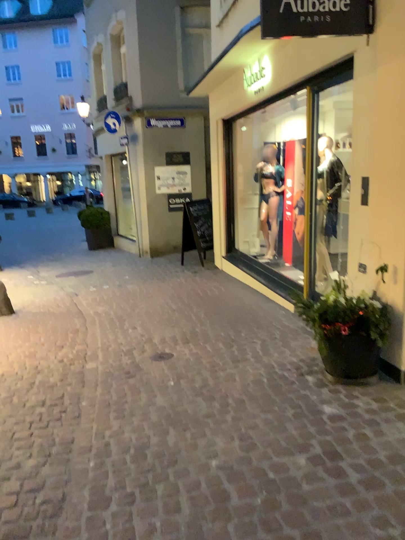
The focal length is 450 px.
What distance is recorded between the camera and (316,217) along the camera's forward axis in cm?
438

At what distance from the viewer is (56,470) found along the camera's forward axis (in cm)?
224

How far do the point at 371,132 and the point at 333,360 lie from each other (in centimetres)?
156

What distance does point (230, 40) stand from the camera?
483cm

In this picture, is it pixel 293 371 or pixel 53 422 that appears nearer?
pixel 53 422

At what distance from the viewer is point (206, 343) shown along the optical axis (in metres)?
4.02

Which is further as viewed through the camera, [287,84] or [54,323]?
[54,323]

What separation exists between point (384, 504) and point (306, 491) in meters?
0.32

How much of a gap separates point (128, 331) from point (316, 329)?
211cm

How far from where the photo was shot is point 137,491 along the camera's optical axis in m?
2.04

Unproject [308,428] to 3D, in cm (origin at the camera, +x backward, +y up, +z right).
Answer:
(-247, -91, 59)

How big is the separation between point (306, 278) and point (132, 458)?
112 inches

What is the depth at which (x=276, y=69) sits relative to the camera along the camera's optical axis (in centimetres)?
449

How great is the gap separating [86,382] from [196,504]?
1653mm

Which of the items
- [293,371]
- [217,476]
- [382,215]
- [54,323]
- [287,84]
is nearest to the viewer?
[217,476]

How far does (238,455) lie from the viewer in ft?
7.41

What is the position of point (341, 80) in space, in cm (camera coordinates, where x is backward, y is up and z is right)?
(-359, 148, 113)

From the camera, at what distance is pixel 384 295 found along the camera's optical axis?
3104 mm

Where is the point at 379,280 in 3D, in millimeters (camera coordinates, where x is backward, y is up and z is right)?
(-3139, -116, 1250)

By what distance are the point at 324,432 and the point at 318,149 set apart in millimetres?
2759

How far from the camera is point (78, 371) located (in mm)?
3547

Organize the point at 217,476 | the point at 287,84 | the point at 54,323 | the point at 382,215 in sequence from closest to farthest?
the point at 217,476 < the point at 382,215 < the point at 287,84 < the point at 54,323

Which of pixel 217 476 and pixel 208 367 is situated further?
pixel 208 367
